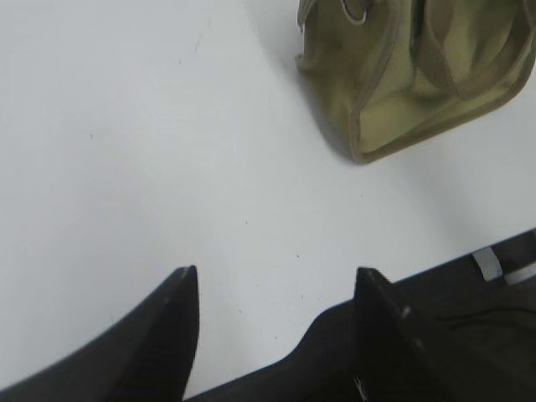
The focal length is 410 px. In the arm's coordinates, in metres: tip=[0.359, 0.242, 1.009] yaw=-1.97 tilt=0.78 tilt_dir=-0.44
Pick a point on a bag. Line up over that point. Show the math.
Bag: pixel (397, 71)
Spot straight below the gripper: (256, 343)
Offset right in the image: about 0.107 m
Offset up in the image: about 0.204 m
Image right, in the arm's axes = (cos(yaw), sin(yaw)) = (cos(-1.97), sin(-1.97)) = (-0.389, -0.921)
Image up, in the arm's axes = (-sin(yaw), cos(yaw)) = (0.921, -0.389)
Move = offset right * image right + offset up * image up = 0.107 * (-0.389, -0.921) + 0.204 * (0.921, -0.389) = (0.146, -0.178) m
New position = tip + move = (0.359, 0.242) + (0.146, -0.178) = (0.505, 0.064) m
Length of the move = sqrt(0.146^2 + (-0.178)^2) = 0.230 m
Lined up before moving (within 0.02 m)? 0.230 >= 0.02, so no
